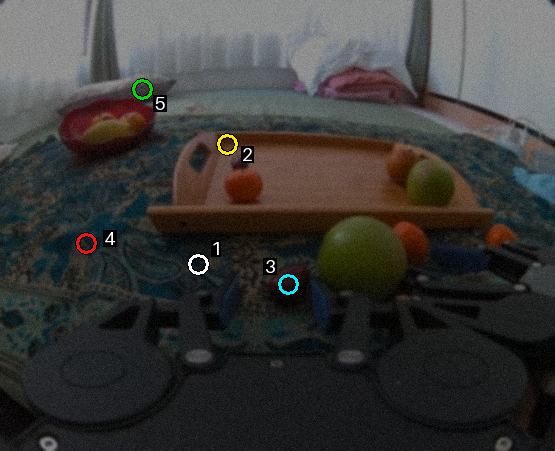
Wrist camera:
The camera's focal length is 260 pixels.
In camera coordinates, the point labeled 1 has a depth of 0.184 metres.
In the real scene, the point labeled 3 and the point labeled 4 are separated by 0.177 metres, point to point.
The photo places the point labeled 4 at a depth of 0.183 metres.
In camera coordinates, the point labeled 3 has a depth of 0.154 metres.
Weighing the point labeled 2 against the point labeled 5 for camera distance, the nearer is the point labeled 2.
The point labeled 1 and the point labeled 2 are 0.275 metres apart.
